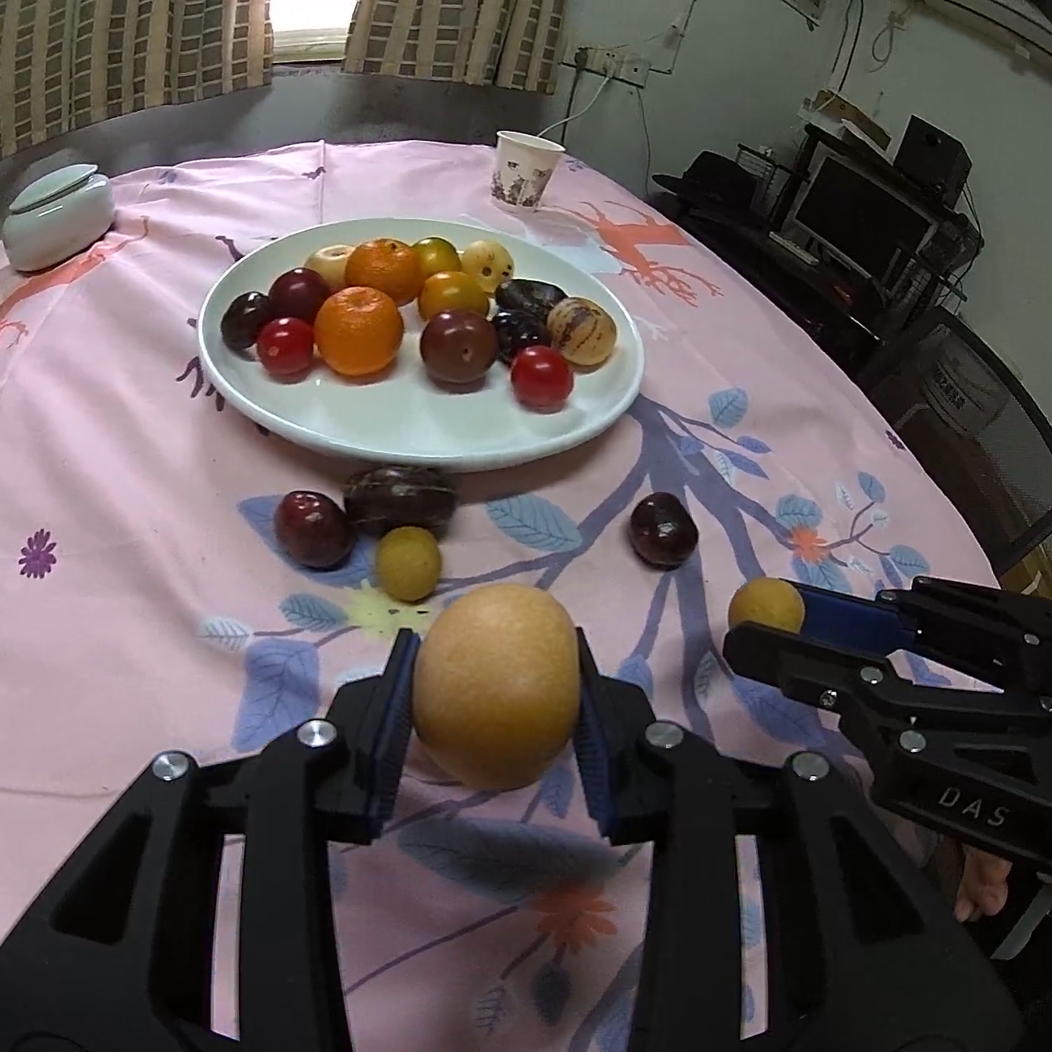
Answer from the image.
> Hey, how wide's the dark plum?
31 mm
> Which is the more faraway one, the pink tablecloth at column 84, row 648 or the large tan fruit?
The pink tablecloth
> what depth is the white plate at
235 mm
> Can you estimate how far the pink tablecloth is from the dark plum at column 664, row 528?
250 mm
